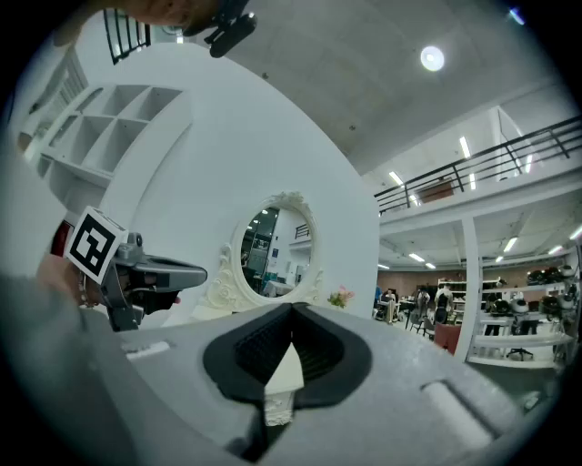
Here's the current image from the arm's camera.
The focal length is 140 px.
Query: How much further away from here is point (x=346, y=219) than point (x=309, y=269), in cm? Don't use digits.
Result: Twenty-three centimetres.
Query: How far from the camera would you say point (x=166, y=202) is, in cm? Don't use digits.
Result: Fifty-five centimetres.
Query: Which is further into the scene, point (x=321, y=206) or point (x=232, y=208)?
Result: Point (x=321, y=206).
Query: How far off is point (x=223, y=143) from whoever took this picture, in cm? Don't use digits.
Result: Seventy-two centimetres.
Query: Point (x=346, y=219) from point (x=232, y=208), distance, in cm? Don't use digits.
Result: Eighty-seven centimetres.
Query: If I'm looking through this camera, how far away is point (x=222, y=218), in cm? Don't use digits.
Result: Sixty-six centimetres.
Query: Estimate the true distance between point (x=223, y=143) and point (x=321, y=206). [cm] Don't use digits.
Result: Seventy-nine centimetres.
